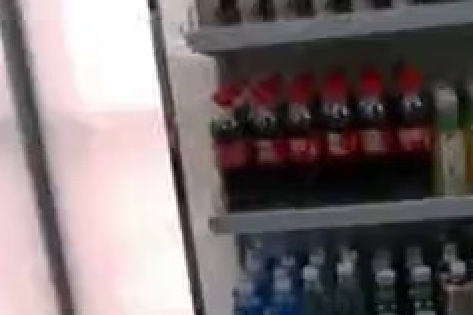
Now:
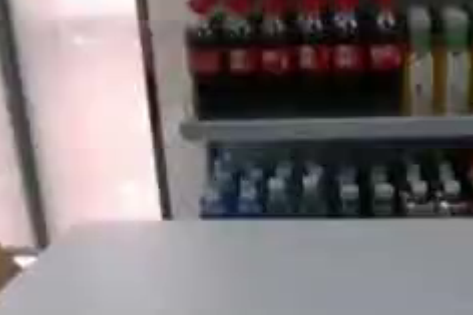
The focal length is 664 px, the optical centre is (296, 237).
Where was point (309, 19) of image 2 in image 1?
[334, 105]
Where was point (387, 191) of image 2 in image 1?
[424, 273]
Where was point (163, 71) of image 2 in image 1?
[190, 163]
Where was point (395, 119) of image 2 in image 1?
[428, 200]
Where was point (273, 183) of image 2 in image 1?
[307, 271]
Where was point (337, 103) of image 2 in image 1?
[368, 187]
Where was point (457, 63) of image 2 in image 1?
out of view
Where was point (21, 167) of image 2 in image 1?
[50, 262]
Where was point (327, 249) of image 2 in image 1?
out of view
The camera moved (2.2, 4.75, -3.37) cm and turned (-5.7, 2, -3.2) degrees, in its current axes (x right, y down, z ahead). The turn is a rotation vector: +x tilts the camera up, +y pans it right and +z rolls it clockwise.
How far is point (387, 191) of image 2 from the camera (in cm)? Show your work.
Same point in image 1: (424, 273)
Lens distortion: small
Corrected for the turn = (424, 273) rotated by (5.7, -2, 3.2) degrees = (400, 213)
Parallax in y = 213 - 191 = 22 px
Pixels from centre = 213 - 237 = -24 px
Depth = (focal length * move down - pixels from centre * move ahead) / parallax = (664 * 4.75 - (-24) * (-3.37)) / 22 = (3154 - 80.88) / 22 = 3073.12 / 22 = 139.7 cm
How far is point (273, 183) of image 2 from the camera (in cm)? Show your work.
Same point in image 1: (307, 271)
Lens distortion: small
Corrected for the turn = (307, 271) rotated by (5.7, -2, 3.2) degrees = (284, 205)
Parallax in y = 205 - 183 = 22 px
Pixels from centre = 205 - 237 = -32 px
Depth = (focal length * move down - pixels from centre * move ahead) / parallax = (664 * 4.75 - (-32) * (-3.37)) / 22 = (3154 - 107.84) / 22 = 3046.16 / 22 = 138.5 cm
